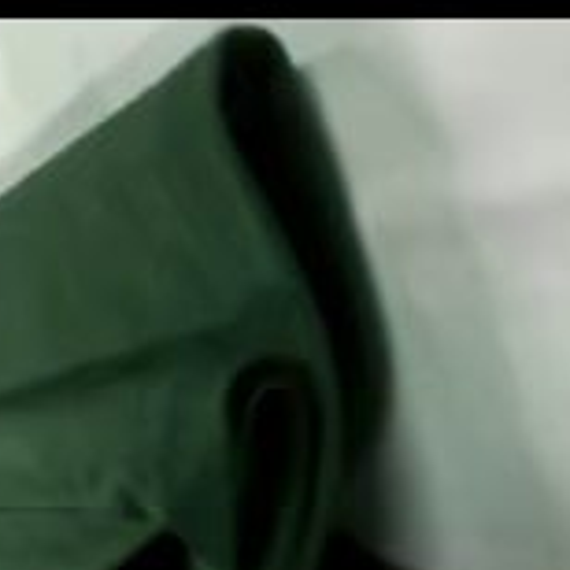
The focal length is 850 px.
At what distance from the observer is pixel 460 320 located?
5.05 inches

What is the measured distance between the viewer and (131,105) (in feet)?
0.558

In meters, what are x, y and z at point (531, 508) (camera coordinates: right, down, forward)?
(0.038, 0.035, 0.130)

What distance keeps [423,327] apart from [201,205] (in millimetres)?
49

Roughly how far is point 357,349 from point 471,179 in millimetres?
38

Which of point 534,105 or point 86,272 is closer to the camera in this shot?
point 534,105

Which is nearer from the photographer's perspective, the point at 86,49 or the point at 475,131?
the point at 475,131

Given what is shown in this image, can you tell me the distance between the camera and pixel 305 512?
151 millimetres

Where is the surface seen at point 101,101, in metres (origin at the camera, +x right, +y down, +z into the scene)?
(-0.037, -0.037, 0.176)

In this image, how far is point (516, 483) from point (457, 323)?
27 millimetres

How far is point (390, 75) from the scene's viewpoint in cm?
12.2

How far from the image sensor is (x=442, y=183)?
12.2 centimetres

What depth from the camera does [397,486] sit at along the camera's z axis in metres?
0.151

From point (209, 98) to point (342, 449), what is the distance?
6.6cm

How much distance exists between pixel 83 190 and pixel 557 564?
0.120m

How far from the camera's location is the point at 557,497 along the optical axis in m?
0.126

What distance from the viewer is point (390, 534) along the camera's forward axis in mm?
156

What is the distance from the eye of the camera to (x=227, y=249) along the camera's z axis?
0.155 m

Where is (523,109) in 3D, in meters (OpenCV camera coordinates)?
(0.030, -0.022, 0.110)

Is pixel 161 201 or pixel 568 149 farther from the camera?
pixel 161 201
